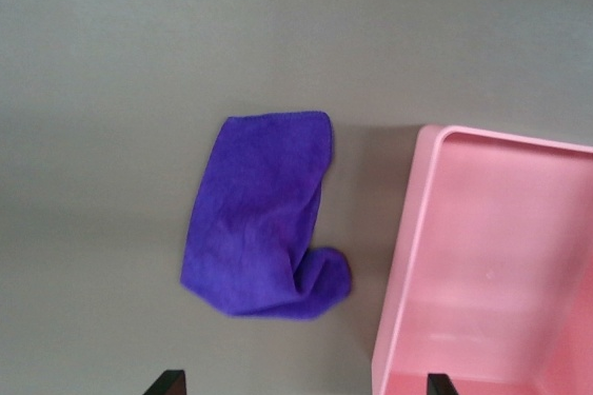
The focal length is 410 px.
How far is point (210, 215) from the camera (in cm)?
42.7
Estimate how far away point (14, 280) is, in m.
0.452
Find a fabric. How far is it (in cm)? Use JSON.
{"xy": [249, 261], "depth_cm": 42.3}
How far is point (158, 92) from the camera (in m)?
0.385
